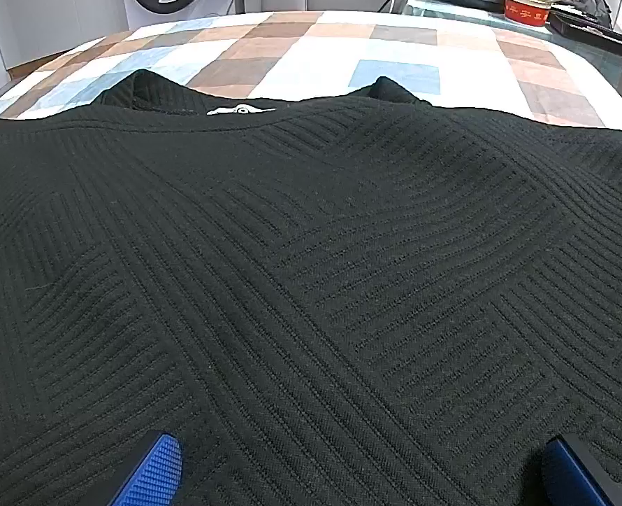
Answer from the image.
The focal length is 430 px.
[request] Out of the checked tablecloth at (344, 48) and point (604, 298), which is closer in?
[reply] Point (604, 298)
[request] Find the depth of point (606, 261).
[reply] Approx. 12.9 cm
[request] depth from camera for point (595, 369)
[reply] Approx. 10.2 cm
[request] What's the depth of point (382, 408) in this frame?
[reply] Approx. 10.3 cm
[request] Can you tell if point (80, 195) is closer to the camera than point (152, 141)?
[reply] Yes
